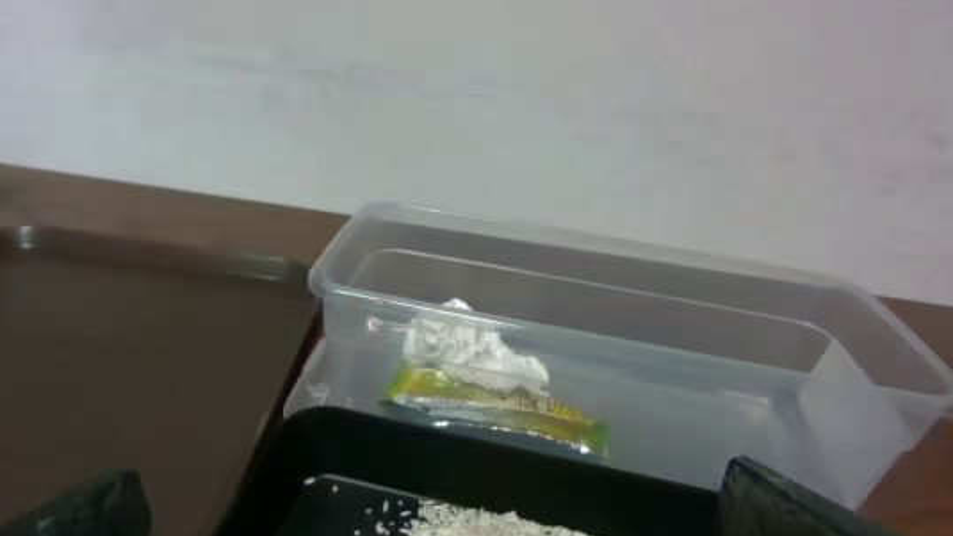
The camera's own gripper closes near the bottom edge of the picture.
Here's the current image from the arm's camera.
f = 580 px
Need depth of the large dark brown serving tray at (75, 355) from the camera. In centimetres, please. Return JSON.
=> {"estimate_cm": 37.8}
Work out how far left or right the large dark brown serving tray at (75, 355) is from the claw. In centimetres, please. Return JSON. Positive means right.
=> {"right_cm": -22.9}
